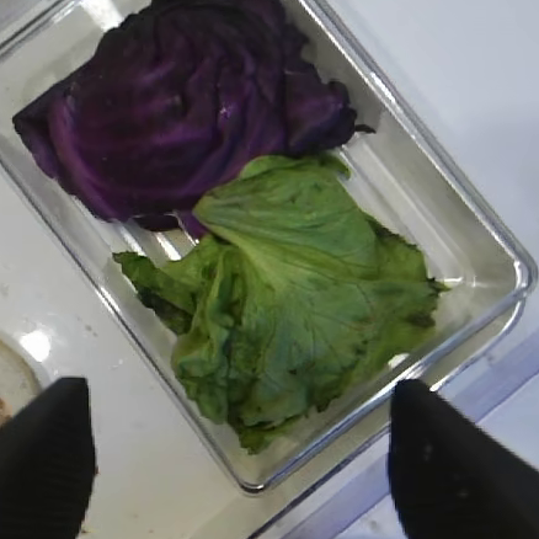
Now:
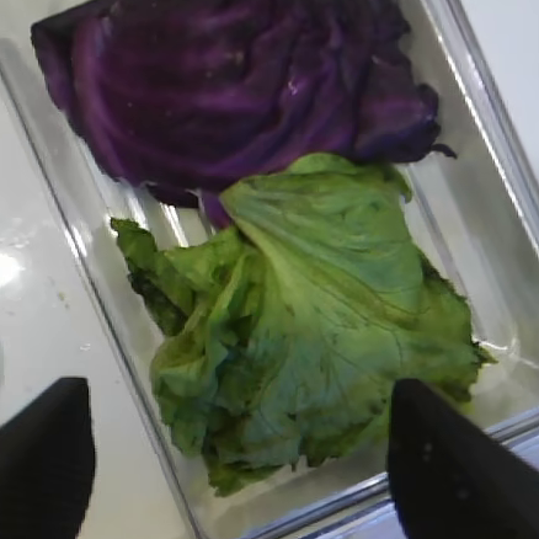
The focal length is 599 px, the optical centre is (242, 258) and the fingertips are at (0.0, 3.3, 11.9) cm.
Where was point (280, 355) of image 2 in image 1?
[271, 325]
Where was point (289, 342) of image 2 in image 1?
[275, 313]
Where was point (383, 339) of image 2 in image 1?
[351, 292]
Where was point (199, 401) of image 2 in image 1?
[216, 378]
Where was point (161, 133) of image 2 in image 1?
[134, 174]
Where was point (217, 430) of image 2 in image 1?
[237, 400]
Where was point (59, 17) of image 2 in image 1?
[33, 106]
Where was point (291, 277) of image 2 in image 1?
[264, 261]
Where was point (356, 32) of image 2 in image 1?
[265, 54]
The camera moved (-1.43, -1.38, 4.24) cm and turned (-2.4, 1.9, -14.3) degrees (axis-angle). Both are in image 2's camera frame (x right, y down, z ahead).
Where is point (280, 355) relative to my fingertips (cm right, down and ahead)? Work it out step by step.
Match in image 1: (271, 325)
Lens distortion: small
With the camera's turn undone = (271, 325) rotated by (2.4, -1.9, 14.3) degrees = (237, 303)
Disparity in y = 303 − 355 = -52 px
Pixels from centre = 303 − 258 = 45 px
Depth = (focal length × move down − pixels from centre × move ahead) / disparity = (599 × (-1.38) − 45 × 4.24) / (-52) = (-826.62 − 190.8) / (-52) = -1017.42 / (-52) = 19.6 cm
Right of the camera = (x − centre x) × depth / focal length = (280 − 242) × 19.6 / 599 = 1.2 cm
Down from the camera = (y − centre y) × depth / focal length = (355 − 258) × 19.6 / 599 = 3.2 cm
Offset = (right, down, depth) − fingertips = (1.2, 3.2, 19.6) − (0.0, 3.3, 11.9) = (1.2, -0.1, 7.7) cm
If I closed now, would that point be between the fingertips? no
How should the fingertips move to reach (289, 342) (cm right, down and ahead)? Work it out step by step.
Match in image 1: (275, 313)
Lens distortion: small
With the camera's turn undone = (275, 313) rotated by (2.4, -1.9, 14.3) degrees = (244, 292)
Disparity in y = 292 − 342 = -50 px
Pixels from centre = 292 − 258 = 34 px
Depth = (focal length × move down − pixels from centre × move ahead) / disparity = (599 × (-1.38) − 34 × 4.24) / (-50) = (-826.62 − 144.16) / (-50) = -970.78 / (-50) = 19.4 cm
Right of the camera = (x − centre x) × depth / focal length = (289 − 242) × 19.4 / 599 = 1.5 cm
Down from the camera = (y − centre y) × depth / focal length = (342 − 258) × 19.4 / 599 = 2.7 cm
Offset = (right, down, depth) − fingertips = (1.5, 2.7, 19.4) − (0.0, 3.3, 11.9) = (1.5, -0.6, 7.5) cm
If I closed now, would that point be between the fingertips? no
